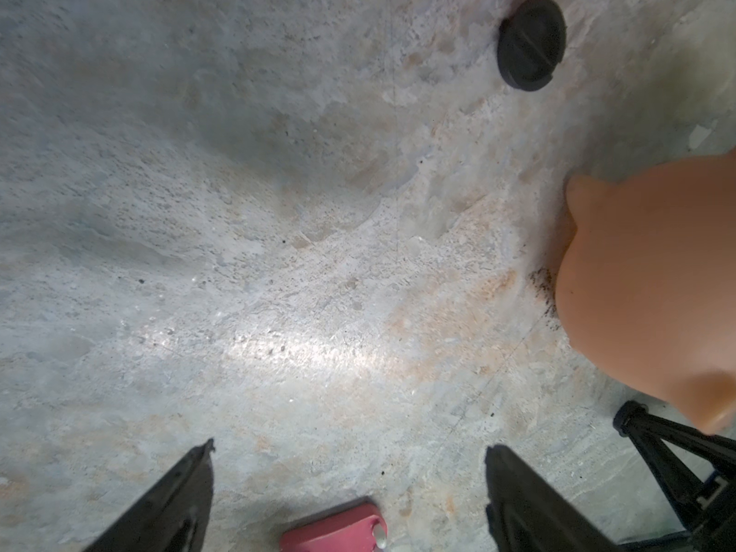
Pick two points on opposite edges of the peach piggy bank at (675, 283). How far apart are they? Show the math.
Physical span ≈ 10.7 cm
Edges: (675, 161), (675, 406)
Span in pixels = 406 − 161 = 245 px
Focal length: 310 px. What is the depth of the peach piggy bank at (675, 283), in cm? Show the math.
Depth = focal length × physical span / span in pixels = 310 × 10.7 / 245 = 13.5 cm
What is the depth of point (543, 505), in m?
0.068
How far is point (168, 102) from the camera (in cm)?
11.8
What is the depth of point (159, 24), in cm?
11.0
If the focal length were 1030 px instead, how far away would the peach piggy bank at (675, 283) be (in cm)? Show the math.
Depth = focal length × physical span / span in pixels = 1030 × 10.7 / 245 = 45.0 cm
